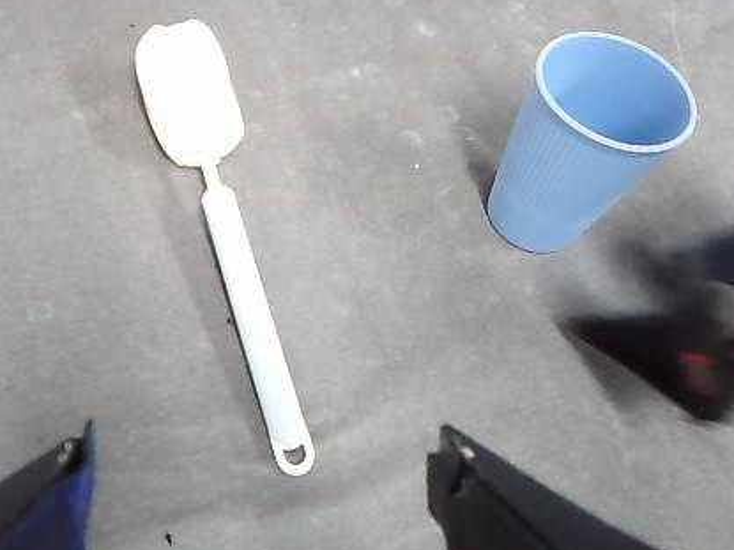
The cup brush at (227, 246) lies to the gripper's left.
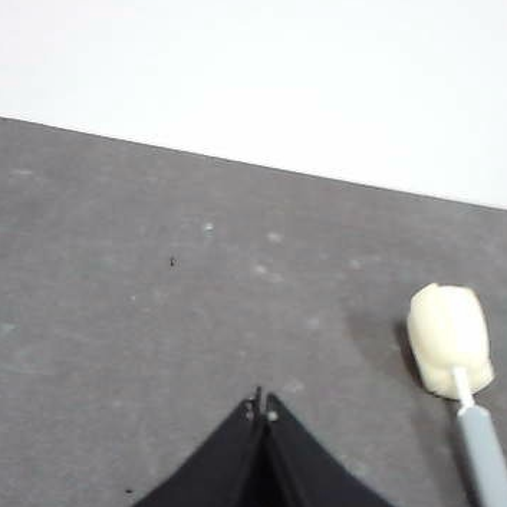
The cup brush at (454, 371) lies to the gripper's right.
